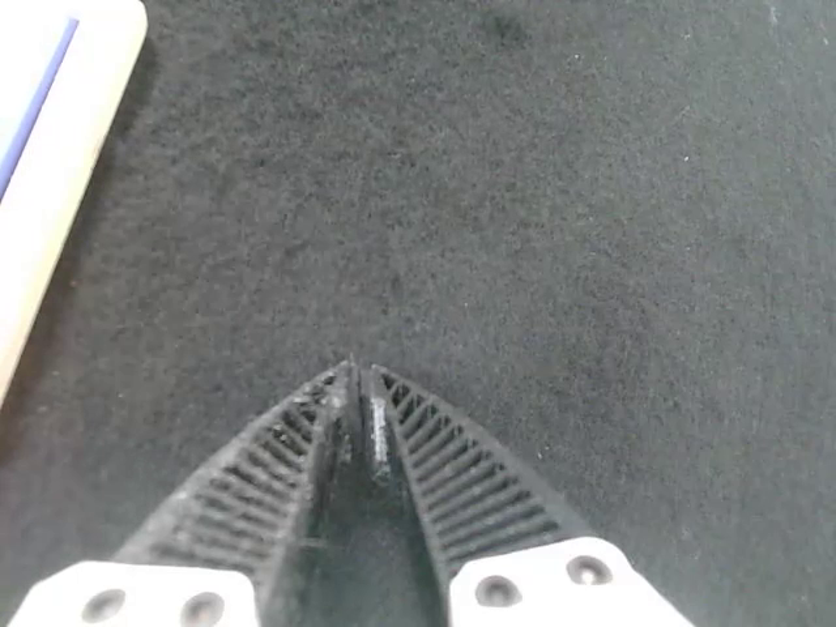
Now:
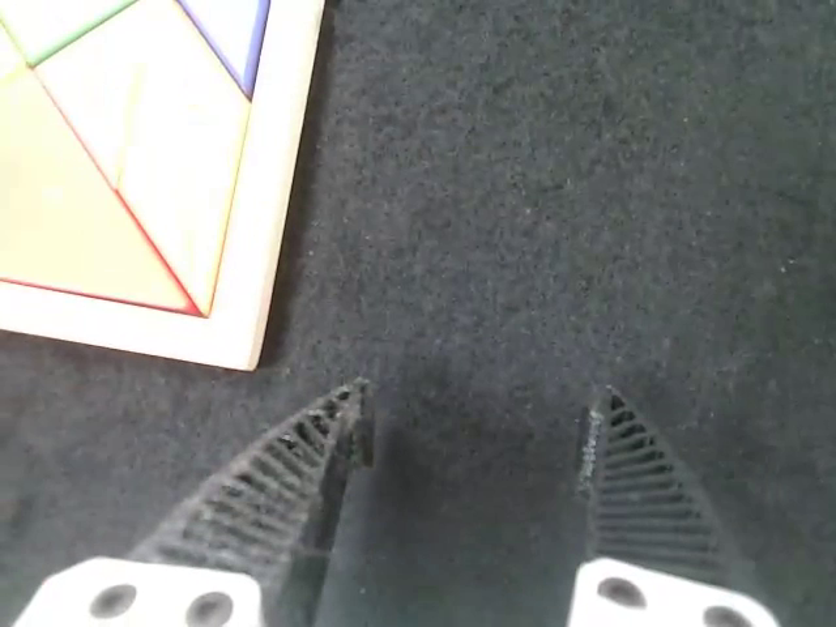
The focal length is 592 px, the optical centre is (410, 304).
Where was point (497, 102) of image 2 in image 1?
[288, 263]
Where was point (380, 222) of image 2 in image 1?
[135, 373]
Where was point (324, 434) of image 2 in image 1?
on the gripper
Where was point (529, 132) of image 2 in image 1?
[316, 299]
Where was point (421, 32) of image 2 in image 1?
[219, 179]
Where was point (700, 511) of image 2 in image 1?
on the gripper
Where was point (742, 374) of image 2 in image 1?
hidden
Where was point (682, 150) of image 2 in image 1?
[456, 338]
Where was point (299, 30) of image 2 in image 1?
[76, 153]
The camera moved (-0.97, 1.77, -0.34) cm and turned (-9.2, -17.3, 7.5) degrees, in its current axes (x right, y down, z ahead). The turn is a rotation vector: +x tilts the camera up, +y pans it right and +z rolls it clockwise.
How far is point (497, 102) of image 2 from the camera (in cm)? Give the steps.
Same point in image 1: (288, 263)
Lens distortion: small
Without the rotation = (288, 263) rotated by (9.2, 17.3, -7.5) degrees = (457, 171)
Shift in y = 171 - 102 = 69 px
Pixels from centre = 171 - 304 = -133 px
Depth = (focal length · move down - pixels from centre · move ahead) / shift = (592 · 1.77 - (-133) · (-0.34)) / 69 = (1047.84 - 45.22) / 69 = 1002.62 / 69 = 14.5 cm
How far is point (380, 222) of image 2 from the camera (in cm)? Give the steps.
Same point in image 1: (135, 373)
Lens distortion: small
Without the rotation = (135, 373) rotated by (9.2, 17.3, -7.5) degrees = (336, 296)
Shift in y = 296 - 222 = 74 px
Pixels from centre = 296 - 304 = -8 px
Depth = (focal length · move down - pixels from centre · move ahead) / shift = (592 · 1.77 - (-8) · (-0.34)) / 74 = (1047.84 - 2.72) / 74 = 1045.12 / 74 = 14.1 cm
